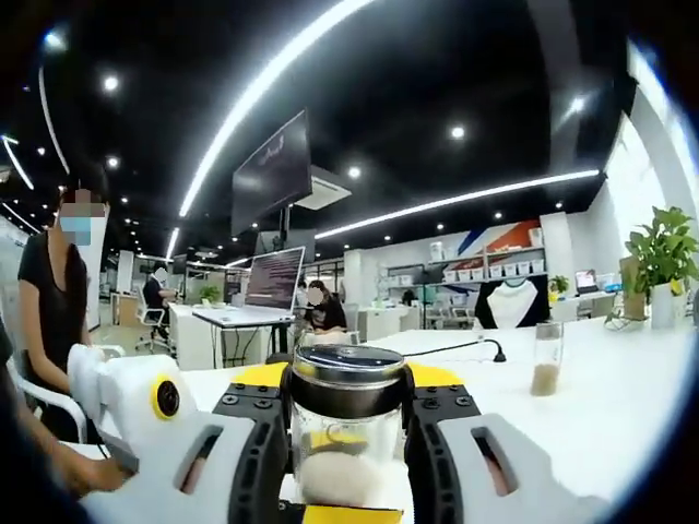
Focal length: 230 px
1. Guess how far the metal lid at x=347, y=367 is from the lens. Roughly is fine. Say it as you would aloud.
nine centimetres
2. Which is at a greater distance from the camera, the spot at pixel x=256, y=162 or the spot at pixel x=304, y=121?
the spot at pixel x=256, y=162
3. Range to the spot at pixel x=495, y=141? Roughly is fine. Say it as you would aloud.
two hundred thirty-seven centimetres
